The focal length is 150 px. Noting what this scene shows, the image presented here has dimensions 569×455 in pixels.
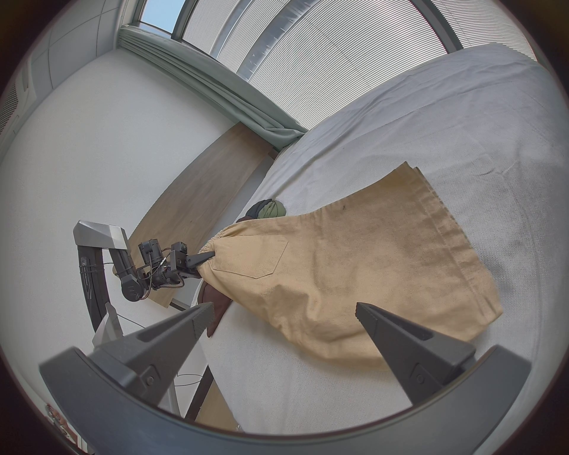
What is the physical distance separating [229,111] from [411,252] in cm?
145.4

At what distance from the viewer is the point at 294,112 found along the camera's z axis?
40.88 inches

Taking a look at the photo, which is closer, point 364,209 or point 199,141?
point 364,209

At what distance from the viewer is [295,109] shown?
1015 mm

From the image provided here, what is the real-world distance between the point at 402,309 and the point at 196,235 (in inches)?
38.66

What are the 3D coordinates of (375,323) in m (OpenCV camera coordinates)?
(0.050, 0.052, 0.068)

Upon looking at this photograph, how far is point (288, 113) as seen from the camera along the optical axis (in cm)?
106.2

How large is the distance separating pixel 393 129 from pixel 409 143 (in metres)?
0.106

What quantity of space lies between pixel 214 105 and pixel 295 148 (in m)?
0.875

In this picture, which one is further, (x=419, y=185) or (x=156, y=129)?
(x=156, y=129)

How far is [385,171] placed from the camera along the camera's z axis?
0.256 metres

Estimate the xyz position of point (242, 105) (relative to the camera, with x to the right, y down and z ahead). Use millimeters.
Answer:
(-329, -963, 995)

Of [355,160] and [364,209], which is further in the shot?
[355,160]

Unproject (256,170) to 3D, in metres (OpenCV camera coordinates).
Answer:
(-0.226, -0.469, 1.202)

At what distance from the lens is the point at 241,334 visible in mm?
296

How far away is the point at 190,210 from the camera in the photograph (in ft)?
2.814

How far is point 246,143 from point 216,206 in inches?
24.15

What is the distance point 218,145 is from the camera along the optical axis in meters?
1.040

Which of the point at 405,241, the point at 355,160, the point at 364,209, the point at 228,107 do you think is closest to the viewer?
the point at 405,241

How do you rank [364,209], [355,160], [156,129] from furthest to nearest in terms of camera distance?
[156,129] → [355,160] → [364,209]

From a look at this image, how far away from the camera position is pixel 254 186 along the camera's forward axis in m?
1.162

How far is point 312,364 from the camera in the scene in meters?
0.159

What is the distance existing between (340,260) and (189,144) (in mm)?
1254
